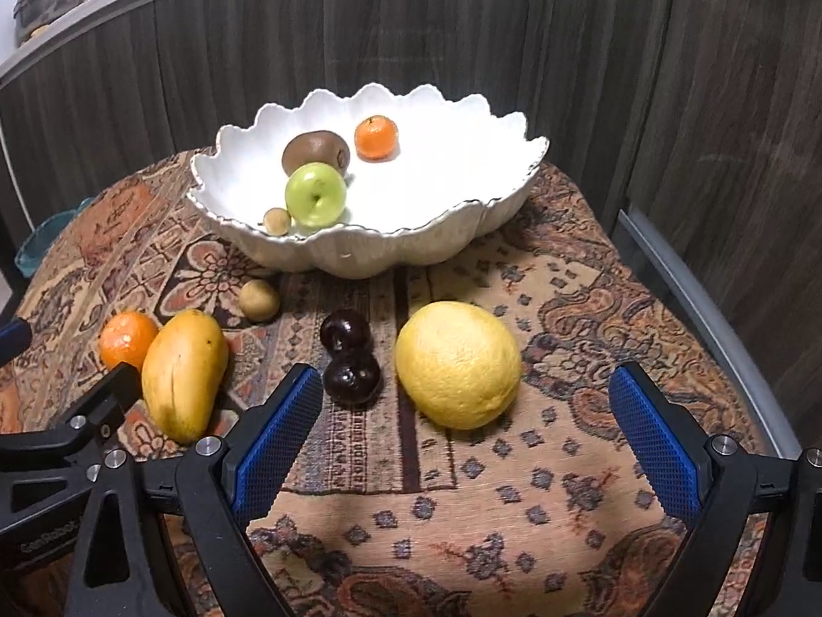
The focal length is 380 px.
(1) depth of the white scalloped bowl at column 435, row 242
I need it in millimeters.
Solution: 203
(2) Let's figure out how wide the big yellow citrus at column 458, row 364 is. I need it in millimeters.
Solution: 50
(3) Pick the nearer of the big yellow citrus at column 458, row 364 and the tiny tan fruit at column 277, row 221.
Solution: big yellow citrus
